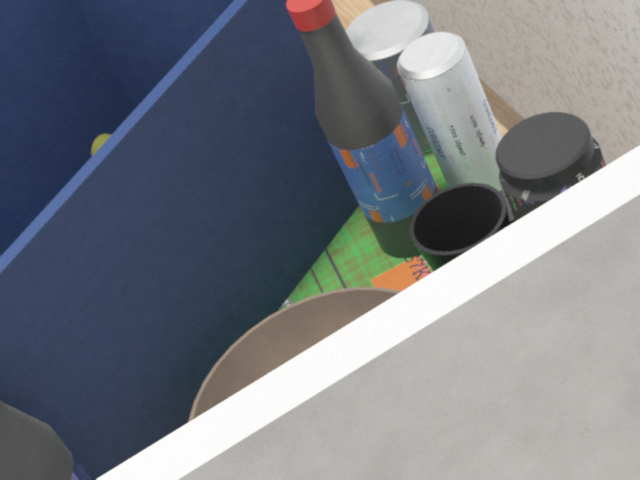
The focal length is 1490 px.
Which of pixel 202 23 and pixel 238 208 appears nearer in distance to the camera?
pixel 238 208

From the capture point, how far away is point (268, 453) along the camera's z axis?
48.7 cm

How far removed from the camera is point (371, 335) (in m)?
0.491

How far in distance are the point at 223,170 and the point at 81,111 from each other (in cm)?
30.8

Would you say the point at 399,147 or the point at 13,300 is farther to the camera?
the point at 399,147

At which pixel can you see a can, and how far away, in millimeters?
(452, 108), 1100 millimeters

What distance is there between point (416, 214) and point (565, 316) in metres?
0.541

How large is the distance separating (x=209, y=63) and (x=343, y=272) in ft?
0.689

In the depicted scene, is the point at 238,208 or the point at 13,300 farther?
the point at 238,208

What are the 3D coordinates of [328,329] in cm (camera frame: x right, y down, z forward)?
(0.6, 6.4, 106.6)

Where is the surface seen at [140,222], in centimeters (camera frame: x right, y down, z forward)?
(-12.5, -1.2, 103.3)

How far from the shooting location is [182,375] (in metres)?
1.093

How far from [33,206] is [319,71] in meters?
0.386

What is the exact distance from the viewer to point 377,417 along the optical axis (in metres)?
0.498

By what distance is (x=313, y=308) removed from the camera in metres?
1.062

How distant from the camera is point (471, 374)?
50.4 cm

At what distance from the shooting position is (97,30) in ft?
4.379

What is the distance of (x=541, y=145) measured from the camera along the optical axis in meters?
0.991
